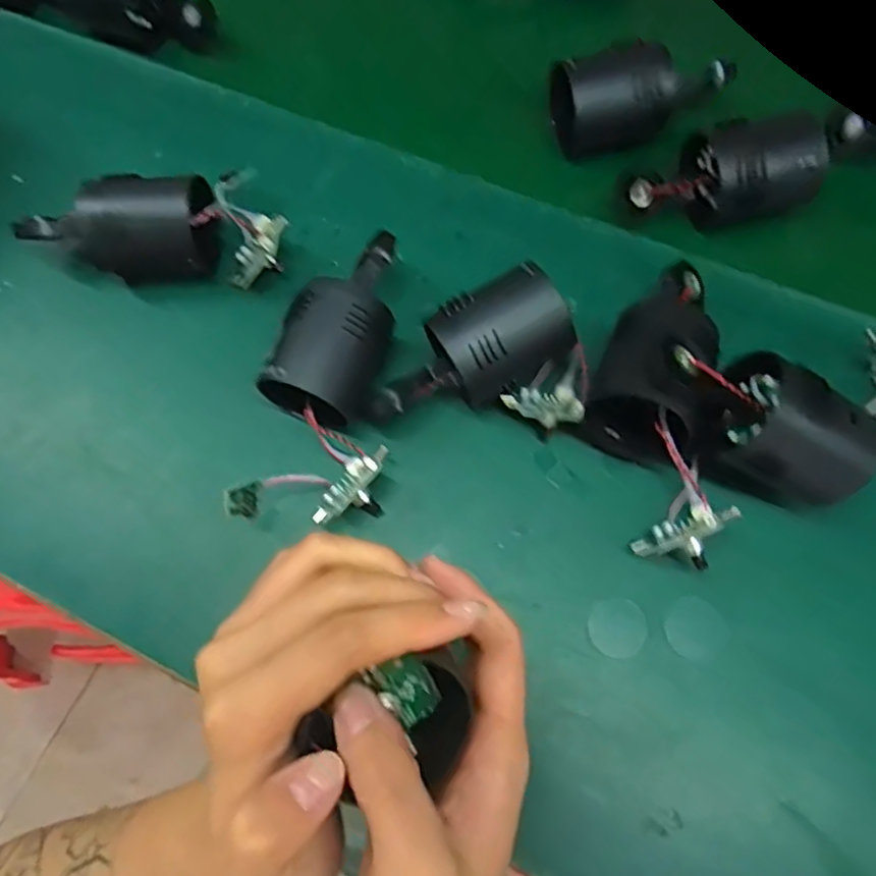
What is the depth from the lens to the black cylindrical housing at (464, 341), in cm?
36.1
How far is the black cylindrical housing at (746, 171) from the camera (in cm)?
41.1
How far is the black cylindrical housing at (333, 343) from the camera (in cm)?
37.5
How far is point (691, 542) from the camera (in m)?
0.324
